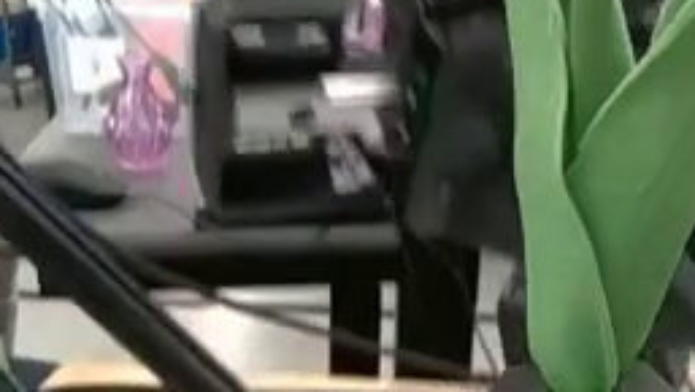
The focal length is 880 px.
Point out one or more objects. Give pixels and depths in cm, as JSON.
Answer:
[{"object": "leaves", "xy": [658, 120], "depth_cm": 10.7}]

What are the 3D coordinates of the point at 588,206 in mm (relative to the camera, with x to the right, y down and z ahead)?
(31, 1, 110)

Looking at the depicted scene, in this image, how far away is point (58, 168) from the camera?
2.604 ft

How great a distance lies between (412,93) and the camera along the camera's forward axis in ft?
0.70

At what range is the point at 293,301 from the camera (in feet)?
2.52

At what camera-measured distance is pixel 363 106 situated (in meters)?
0.21

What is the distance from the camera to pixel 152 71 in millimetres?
991

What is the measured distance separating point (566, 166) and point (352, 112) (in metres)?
0.10

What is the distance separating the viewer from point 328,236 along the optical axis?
75.1cm

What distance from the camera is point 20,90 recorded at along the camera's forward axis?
17.969ft

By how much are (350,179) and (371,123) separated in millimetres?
16

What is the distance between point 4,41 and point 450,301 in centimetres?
513.1

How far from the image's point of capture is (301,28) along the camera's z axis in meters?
0.20

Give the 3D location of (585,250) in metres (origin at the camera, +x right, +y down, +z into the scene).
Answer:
(0.030, 0.007, 0.107)

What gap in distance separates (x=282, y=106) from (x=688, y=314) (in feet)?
0.34
